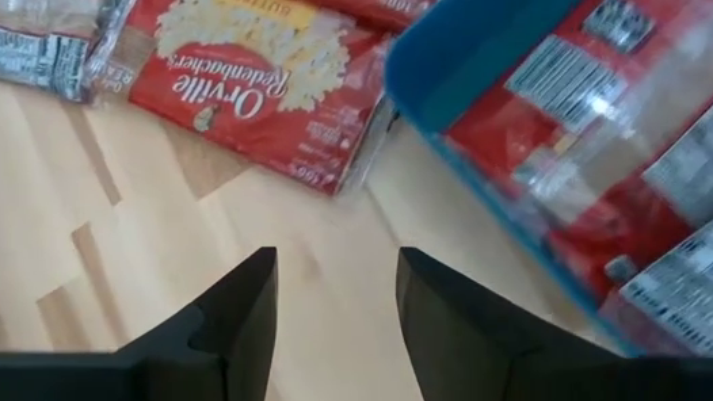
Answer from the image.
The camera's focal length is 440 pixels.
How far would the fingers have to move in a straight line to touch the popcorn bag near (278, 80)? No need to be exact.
18 centimetres.
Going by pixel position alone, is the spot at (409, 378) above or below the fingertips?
Below.
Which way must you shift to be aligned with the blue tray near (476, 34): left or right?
Right.
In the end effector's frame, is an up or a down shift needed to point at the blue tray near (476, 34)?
Up.
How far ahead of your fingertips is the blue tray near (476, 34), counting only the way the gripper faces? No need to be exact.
11 centimetres.
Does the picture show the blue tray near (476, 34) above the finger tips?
Yes.
